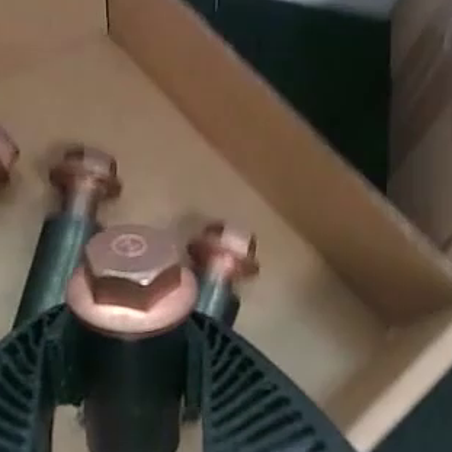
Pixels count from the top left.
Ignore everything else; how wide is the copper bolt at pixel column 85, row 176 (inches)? 0.8 inches wide.
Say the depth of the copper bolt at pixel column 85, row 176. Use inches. That's 7.6 inches.
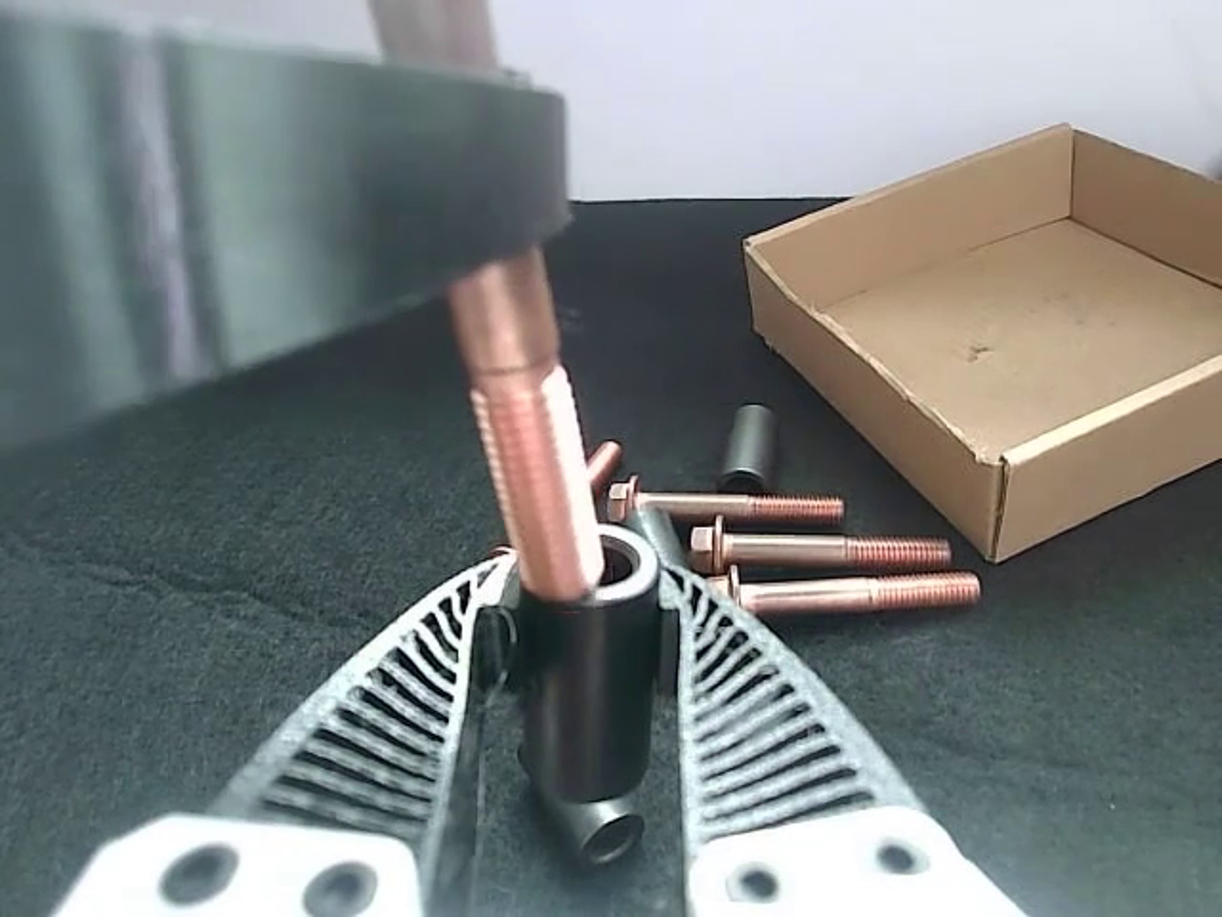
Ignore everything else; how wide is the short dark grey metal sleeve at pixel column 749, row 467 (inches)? 0.7 inches wide.
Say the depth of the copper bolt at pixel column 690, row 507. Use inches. That's 10.9 inches.
